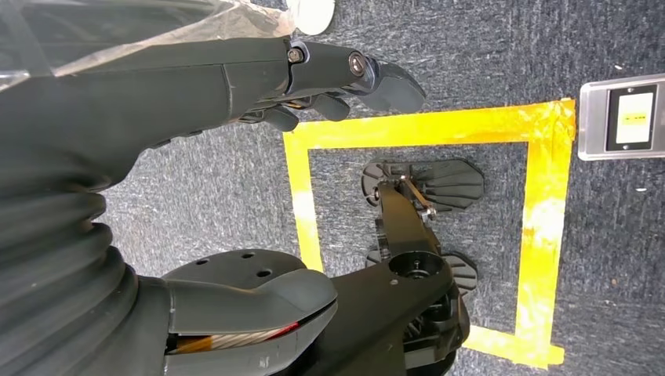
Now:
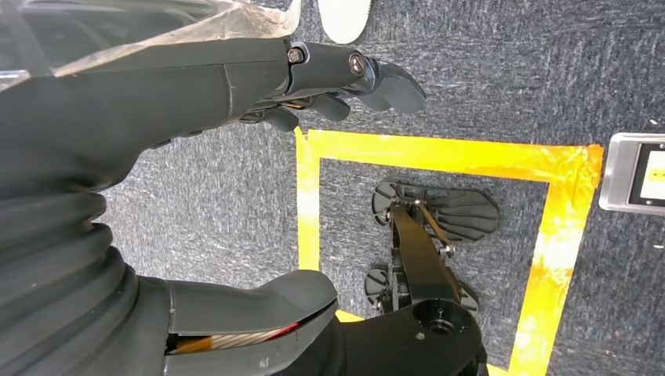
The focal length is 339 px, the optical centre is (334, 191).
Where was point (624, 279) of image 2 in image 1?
[613, 226]
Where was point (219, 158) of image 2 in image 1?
[213, 164]
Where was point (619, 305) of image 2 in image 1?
[612, 254]
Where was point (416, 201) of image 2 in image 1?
[402, 177]
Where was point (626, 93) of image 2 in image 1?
[588, 43]
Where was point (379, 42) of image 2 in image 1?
[349, 29]
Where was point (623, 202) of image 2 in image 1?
[600, 150]
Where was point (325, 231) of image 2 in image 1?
[321, 221]
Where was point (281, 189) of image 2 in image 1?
[275, 186]
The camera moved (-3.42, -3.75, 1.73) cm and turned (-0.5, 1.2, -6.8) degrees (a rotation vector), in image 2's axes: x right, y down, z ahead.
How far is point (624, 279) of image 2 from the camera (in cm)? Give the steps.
In image 1: (613, 226)
Lens distortion: small
With the camera's turn undone = (613, 226) rotated by (0.5, -1.2, 6.8) degrees = (595, 254)
Shift in x = 595 - 624 = -29 px
Pixels from centre = 595 - 334 = 261 px
Depth = (focal length * move right - pixels from centre * move ahead) / shift = (339 * (-3.42) - 261 * 1.73) / (-29) = (-1159.38 - 451.53) / (-29) = -1610.91 / (-29) = 55.5 cm
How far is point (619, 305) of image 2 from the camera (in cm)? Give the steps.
In image 1: (612, 254)
Lens distortion: small
With the camera's turn undone = (612, 254) rotated by (0.5, -1.2, 6.8) degrees = (591, 281)
Shift in x = 591 - 619 = -28 px
Pixels from centre = 591 - 334 = 257 px
Depth = (focal length * move right - pixels from centre * move ahead) / shift = (339 * (-3.42) - 257 * 1.73) / (-28) = (-1159.38 - 444.61) / (-28) = -1603.99 / (-28) = 57.3 cm
